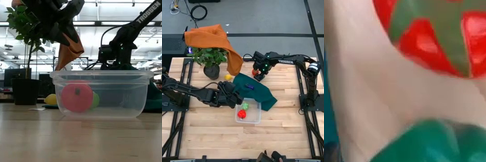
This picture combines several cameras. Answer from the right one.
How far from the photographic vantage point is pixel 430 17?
0.09 m

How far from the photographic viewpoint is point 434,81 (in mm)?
135

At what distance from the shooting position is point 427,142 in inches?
3.74

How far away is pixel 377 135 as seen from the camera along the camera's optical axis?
0.465ft

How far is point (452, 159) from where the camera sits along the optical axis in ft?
0.30

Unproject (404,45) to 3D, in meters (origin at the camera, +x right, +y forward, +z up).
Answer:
(0.000, 0.093, 0.010)

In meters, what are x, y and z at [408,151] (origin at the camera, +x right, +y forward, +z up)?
(0.001, 0.097, -0.020)

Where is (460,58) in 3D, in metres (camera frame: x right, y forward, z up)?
(0.015, 0.090, 0.006)

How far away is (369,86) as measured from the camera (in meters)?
0.14

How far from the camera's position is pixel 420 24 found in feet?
0.29

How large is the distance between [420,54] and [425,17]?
11mm

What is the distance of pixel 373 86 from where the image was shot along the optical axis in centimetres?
13.9

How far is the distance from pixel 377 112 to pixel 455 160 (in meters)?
0.06

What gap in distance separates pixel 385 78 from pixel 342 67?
18 mm

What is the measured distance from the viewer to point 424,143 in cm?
9.5
